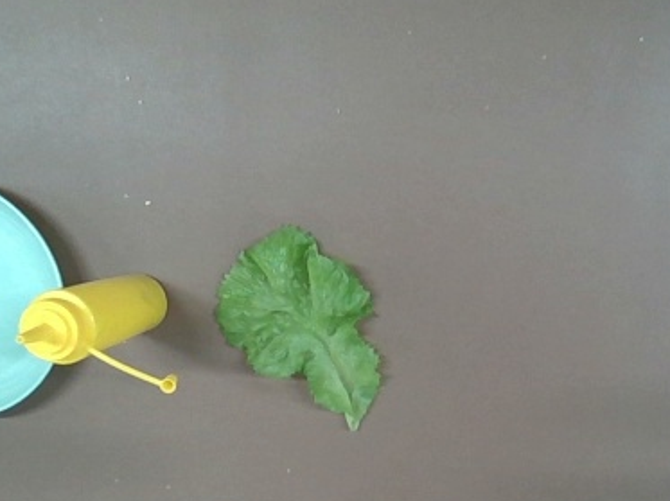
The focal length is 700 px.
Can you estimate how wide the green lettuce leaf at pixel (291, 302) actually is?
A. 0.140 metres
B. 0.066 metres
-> A.
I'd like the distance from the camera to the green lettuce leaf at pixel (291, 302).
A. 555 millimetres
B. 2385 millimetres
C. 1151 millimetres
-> A.
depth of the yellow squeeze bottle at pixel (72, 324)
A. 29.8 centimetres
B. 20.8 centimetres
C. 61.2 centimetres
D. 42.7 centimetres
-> D.
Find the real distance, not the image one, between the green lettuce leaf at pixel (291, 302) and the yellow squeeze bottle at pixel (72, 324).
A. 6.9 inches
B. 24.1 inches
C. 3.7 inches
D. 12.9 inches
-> A.
